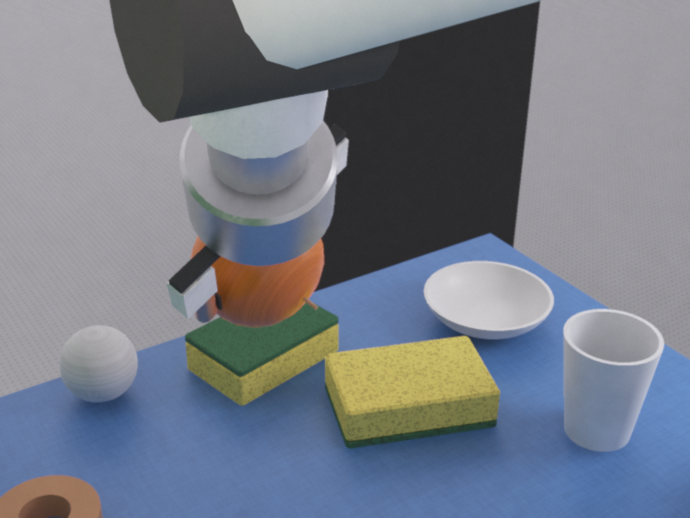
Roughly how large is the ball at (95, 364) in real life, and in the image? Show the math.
True span ≈ 5.4 cm
Opposite edges: (64, 381), (133, 346)
Span in pixels = sqrt((133 - 64)^2 + (381 - 346)^2) = 77 px
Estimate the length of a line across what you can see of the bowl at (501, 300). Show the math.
True span ≈ 10.5 cm
Opposite edges: (426, 300), (553, 300)
Span in pixels = 553 - 426 = 127 px
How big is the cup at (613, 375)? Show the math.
True span ≈ 9.9 cm
Opposite edges: (613, 310), (613, 450)
Span in pixels = 450 - 310 = 140 px
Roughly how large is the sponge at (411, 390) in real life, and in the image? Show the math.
True span ≈ 11.9 cm
Opposite edges: (330, 402), (493, 379)
Span in pixels = sqrt((493 - 330)^2 + (402 - 379)^2) = 165 px
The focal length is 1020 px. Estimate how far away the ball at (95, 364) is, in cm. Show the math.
Distance = focal length * true span / span in pixels = 1020 * 5.4 / 77 = 71.5 cm
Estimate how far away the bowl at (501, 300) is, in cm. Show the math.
Distance = focal length * true span / span in pixels = 1020 * 10.5 / 127 = 84.3 cm
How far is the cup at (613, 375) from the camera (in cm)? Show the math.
Distance = focal length * true span / span in pixels = 1020 * 9.9 / 140 = 72.1 cm
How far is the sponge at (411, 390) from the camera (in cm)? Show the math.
Distance = focal length * true span / span in pixels = 1020 * 11.9 / 165 = 73.6 cm
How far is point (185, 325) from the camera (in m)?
2.53
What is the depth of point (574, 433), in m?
0.73
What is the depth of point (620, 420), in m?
0.71
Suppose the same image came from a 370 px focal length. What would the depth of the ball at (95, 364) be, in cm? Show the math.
Distance = focal length * true span / span in pixels = 370 * 5.4 / 77 = 25.9 cm
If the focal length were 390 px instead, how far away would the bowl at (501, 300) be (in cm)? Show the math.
Distance = focal length * true span / span in pixels = 390 * 10.5 / 127 = 32.2 cm
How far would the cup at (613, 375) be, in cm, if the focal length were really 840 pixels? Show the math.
Distance = focal length * true span / span in pixels = 840 * 9.9 / 140 = 59.4 cm
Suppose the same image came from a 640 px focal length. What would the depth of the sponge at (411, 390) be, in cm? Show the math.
Distance = focal length * true span / span in pixels = 640 * 11.9 / 165 = 46.2 cm
